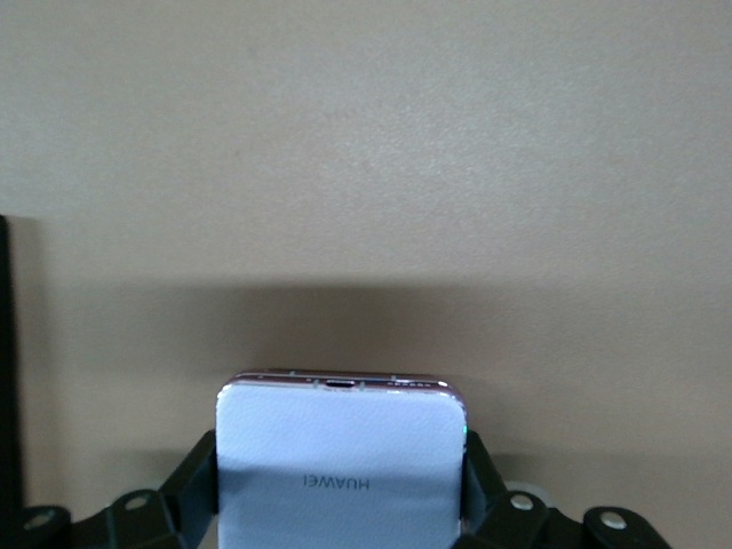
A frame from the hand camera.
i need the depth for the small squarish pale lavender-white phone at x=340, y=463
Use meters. 0.130 meters.
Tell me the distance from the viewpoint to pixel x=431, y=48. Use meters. 0.134 meters.
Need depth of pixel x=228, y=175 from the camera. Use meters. 0.140 meters.
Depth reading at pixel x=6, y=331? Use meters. 0.144 meters.
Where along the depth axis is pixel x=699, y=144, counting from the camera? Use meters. 0.135 meters.
